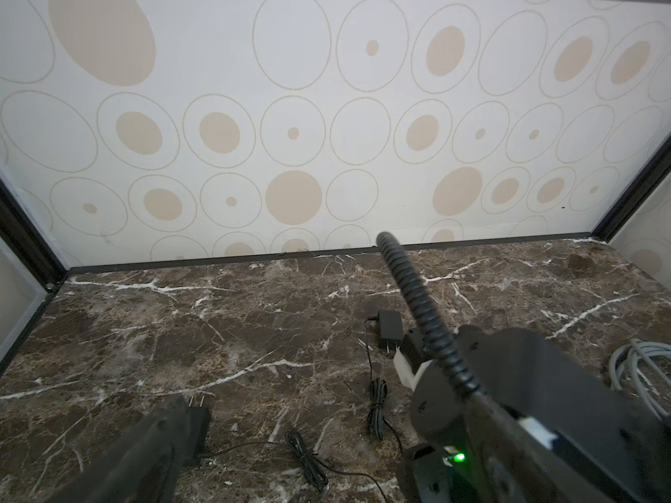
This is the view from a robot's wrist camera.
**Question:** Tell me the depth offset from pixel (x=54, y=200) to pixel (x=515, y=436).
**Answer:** -14.1 inches

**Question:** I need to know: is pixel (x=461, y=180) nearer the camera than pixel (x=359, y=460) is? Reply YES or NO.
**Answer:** NO

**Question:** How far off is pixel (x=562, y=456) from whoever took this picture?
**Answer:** 4.0 inches

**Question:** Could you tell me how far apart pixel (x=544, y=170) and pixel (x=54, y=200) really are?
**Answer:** 35.1 inches

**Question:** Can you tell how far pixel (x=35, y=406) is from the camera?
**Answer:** 12.8 inches

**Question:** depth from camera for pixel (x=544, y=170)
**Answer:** 23.3 inches

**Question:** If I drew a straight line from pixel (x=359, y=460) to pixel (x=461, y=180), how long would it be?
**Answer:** 19.2 inches

